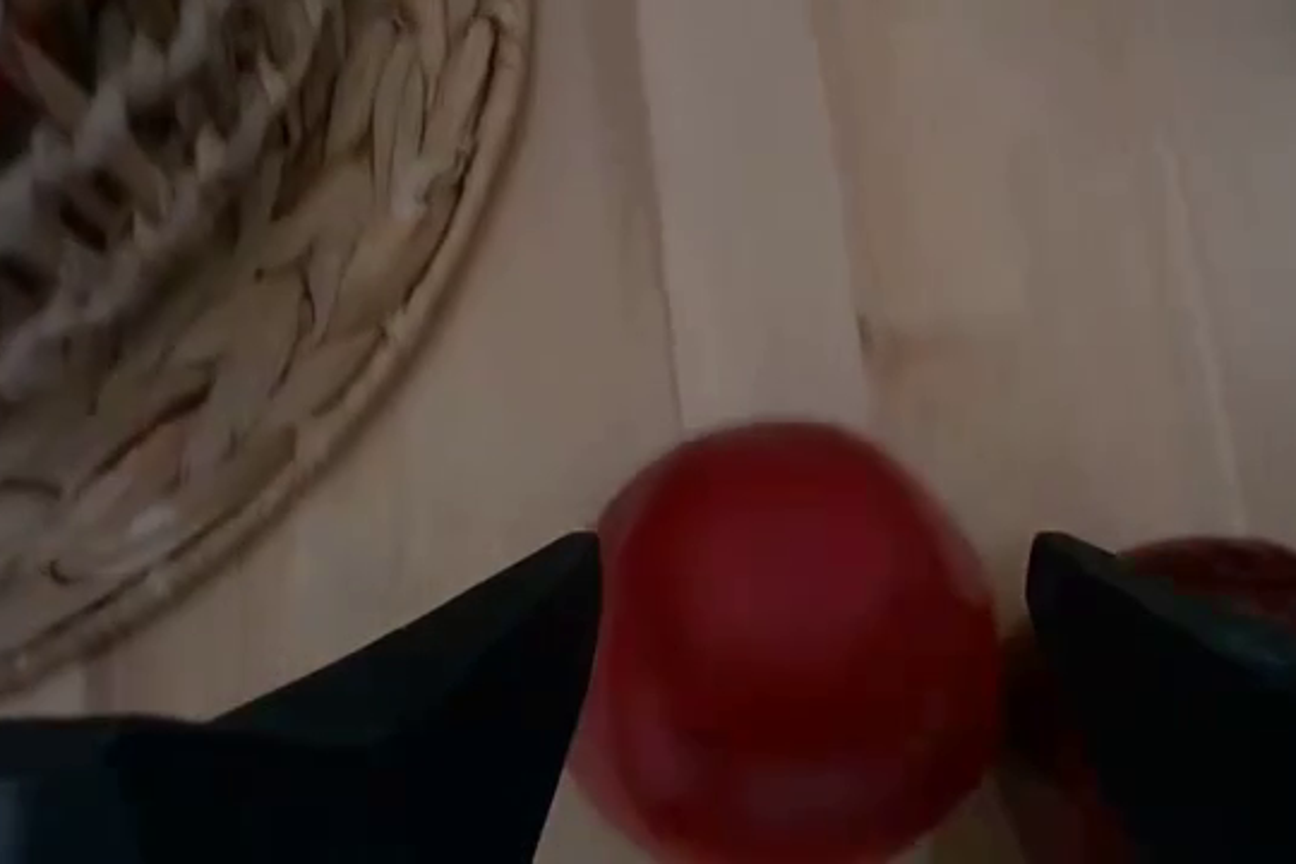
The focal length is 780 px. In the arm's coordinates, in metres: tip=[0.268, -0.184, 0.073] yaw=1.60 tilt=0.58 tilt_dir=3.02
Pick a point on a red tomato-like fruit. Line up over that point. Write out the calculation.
Red tomato-like fruit: pixel (795, 646)
Spot straight below the gripper: (821, 577)
Gap right in the image: about -0.004 m
Gap up in the image: about -0.011 m
Image right, in the arm's axes = (cos(yaw), sin(yaw)) = (cos(1.60), sin(1.60)) = (-0.029, 1.000)
Image up, in the arm's axes = (-sin(yaw), cos(yaw)) = (-1.000, -0.029)
Move = gap right * image right + gap up * image up = -0.004 * (-0.029, 1.000) + (-0.011) * (-1.000, -0.029) = (0.011, -0.004) m
Goal = tip + move = (0.268, -0.184) + (0.011, -0.004) = (0.279, -0.188) m
Length of the move = sqrt(0.011^2 + (-0.004)^2) = 0.012 m
Lined up to begin with (within 0.02 m)? 0.012 < 0.02, so yes
